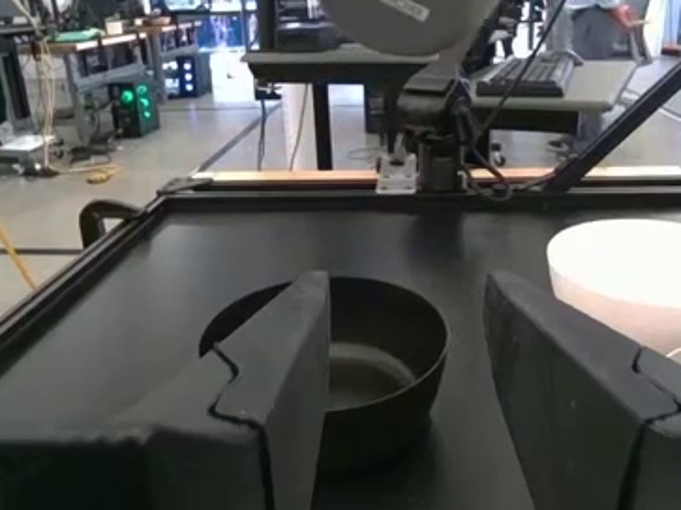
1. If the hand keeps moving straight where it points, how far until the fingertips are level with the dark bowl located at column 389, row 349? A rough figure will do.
29 centimetres
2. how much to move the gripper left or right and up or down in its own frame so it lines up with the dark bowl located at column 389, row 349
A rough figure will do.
right by 2 centimetres, down by 21 centimetres
